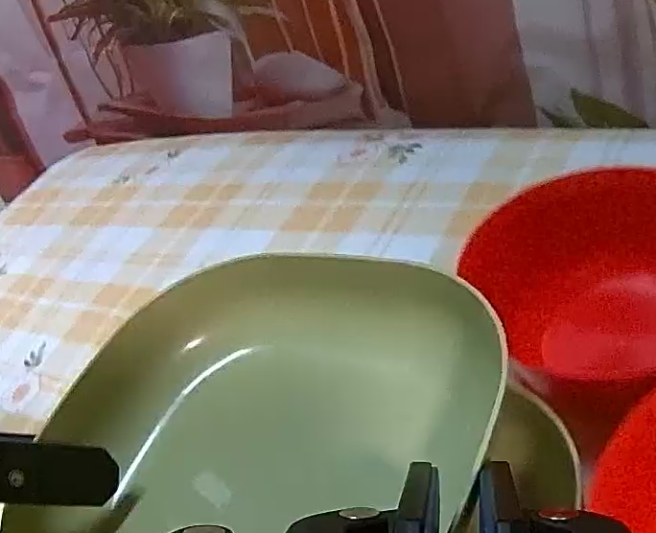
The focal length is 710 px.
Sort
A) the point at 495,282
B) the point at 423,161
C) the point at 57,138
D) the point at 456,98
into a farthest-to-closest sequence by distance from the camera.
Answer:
the point at 57,138
the point at 456,98
the point at 423,161
the point at 495,282

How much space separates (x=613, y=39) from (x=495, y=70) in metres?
0.098

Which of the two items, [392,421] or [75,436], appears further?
[75,436]

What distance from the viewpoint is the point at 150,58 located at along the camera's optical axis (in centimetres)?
67.4

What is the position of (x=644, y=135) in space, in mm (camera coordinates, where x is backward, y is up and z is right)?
(-397, 81, 187)

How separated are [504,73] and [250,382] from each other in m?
0.381

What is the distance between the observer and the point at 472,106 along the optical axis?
1.791ft

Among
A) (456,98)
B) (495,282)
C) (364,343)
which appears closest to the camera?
(364,343)

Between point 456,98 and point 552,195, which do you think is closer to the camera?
point 552,195

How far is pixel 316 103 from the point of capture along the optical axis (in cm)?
61.8

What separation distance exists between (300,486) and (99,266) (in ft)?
1.111

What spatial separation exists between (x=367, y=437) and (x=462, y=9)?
1.303 ft

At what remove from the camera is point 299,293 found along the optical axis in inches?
8.83

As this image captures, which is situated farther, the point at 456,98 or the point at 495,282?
the point at 456,98

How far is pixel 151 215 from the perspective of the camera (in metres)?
0.503

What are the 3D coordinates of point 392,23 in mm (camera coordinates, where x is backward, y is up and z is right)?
(-530, 187, 45)

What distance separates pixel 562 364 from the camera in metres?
0.275

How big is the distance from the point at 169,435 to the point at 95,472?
0.025m

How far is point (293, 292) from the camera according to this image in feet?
0.739

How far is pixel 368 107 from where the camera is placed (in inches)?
23.59

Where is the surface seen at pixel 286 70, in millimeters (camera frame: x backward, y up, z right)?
(-609, 169, -40)

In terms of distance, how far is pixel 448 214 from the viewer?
15.09 inches

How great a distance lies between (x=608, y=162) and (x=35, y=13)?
633 millimetres
